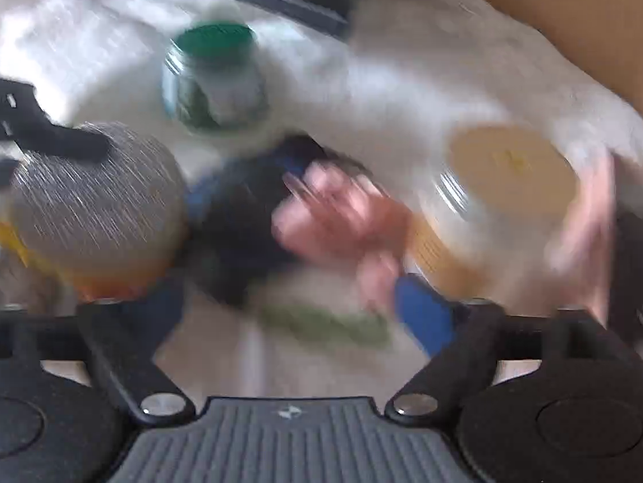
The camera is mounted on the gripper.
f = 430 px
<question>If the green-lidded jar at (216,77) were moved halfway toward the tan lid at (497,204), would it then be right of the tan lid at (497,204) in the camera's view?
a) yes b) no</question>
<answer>b) no</answer>
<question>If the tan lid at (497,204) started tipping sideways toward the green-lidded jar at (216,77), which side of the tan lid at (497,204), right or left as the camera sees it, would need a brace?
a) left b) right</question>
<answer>a) left</answer>
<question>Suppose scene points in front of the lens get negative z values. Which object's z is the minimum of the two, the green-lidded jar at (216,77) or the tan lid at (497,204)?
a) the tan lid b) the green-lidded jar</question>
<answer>b) the green-lidded jar</answer>
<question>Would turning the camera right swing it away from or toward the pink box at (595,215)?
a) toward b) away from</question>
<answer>a) toward</answer>
